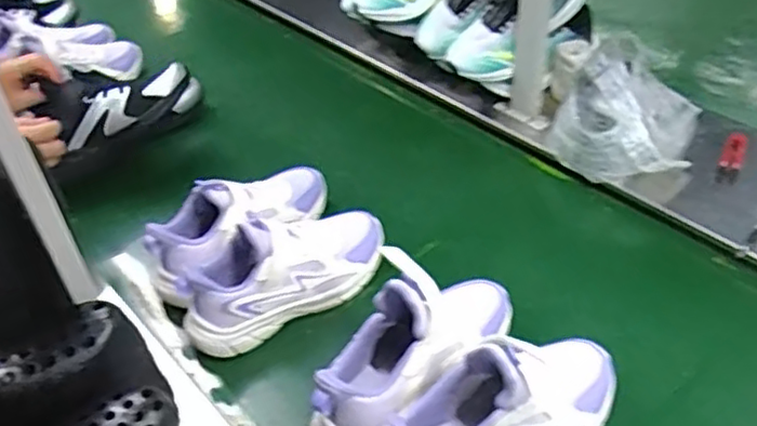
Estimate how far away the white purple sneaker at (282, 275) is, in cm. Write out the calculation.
Opposite edges: (183, 327), (381, 224)
True size parallel to the image plane ≈ 25.1 cm
Size in pixels = √((381 − 183)² + (327 − 224)²) = 223 px
Focal length ≈ 700 px
Distance from the camera = focal length × true size ÷ size in pixels = 700 × 25.1 ÷ 223 = 78.8 cm
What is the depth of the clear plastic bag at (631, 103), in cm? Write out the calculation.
Opposite edges: (556, 111), (701, 111)
True size parallel to the image plane ≈ 20.0 cm
Size in pixels = 701 − 556 = 145 px
Distance from the camera = focal length × true size ÷ size in pixels = 700 × 20.0 ÷ 145 = 96.6 cm
